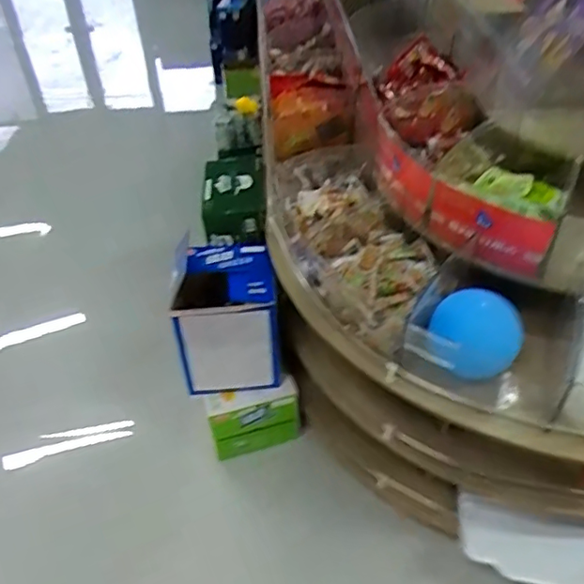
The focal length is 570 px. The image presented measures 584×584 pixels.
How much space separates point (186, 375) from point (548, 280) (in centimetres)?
90.0

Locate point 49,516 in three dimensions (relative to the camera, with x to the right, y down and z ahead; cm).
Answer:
(-74.1, 68.6, 174.2)

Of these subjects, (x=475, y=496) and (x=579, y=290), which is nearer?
(x=579, y=290)

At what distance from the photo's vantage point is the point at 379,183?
137.8cm

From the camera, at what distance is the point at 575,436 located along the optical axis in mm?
1009

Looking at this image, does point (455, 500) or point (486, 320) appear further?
point (455, 500)

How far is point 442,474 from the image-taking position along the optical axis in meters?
1.366

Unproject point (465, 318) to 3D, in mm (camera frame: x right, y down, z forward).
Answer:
(323, 50, 1063)

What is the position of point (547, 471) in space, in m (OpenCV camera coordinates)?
(0.569, 0.400, 1.269)

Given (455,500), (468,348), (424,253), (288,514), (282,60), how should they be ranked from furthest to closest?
(282,60) > (288,514) > (455,500) > (424,253) > (468,348)

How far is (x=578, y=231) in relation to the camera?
3.522 feet

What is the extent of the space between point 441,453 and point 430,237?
1.671ft

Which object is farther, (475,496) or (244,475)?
(244,475)

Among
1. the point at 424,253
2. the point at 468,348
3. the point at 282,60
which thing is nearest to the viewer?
the point at 468,348

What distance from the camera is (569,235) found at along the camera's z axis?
1.078m

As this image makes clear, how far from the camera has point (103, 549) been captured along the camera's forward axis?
1.678 m

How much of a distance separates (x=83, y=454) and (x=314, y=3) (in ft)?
6.336

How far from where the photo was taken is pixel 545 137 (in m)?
1.219

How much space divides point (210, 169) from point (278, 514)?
3.366 feet

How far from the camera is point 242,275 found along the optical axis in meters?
1.421

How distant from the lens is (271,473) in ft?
5.386

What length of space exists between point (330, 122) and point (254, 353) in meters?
0.739

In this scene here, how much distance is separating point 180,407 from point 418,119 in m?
0.969
